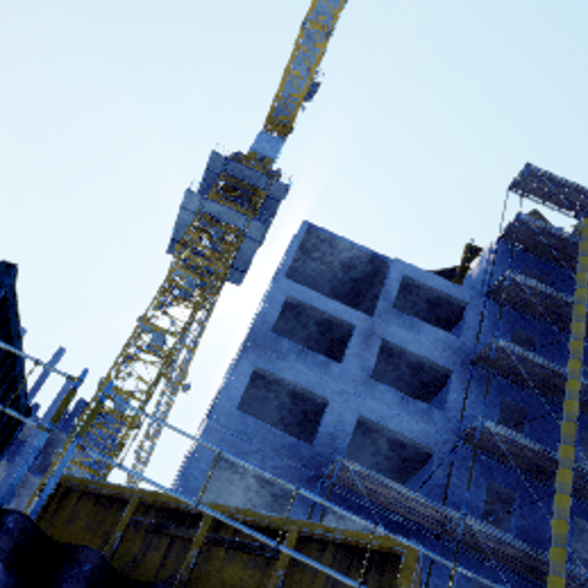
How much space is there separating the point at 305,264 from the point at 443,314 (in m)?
6.30

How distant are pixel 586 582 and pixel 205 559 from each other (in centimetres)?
2078

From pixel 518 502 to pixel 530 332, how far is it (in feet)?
27.7

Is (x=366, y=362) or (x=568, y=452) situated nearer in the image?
(x=568, y=452)

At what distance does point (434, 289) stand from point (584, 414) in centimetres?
734

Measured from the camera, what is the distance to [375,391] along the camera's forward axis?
90.7ft

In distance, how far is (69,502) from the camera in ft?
22.5

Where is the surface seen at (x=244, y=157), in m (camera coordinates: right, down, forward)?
(-3.96, -9.23, 53.48)

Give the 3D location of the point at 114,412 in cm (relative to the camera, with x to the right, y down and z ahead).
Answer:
(-914, 609, 3568)

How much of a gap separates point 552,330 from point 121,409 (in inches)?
809

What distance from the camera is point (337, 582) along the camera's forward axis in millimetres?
5900

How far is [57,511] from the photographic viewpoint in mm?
6782

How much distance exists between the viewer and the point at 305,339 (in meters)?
31.4

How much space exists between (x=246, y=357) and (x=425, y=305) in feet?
34.3

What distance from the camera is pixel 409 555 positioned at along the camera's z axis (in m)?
5.96

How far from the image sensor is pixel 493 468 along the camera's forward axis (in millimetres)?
27159

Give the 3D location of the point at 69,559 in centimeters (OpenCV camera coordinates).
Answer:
(-135, 162, 408)

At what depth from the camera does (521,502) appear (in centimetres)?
2657

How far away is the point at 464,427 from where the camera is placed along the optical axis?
27964mm
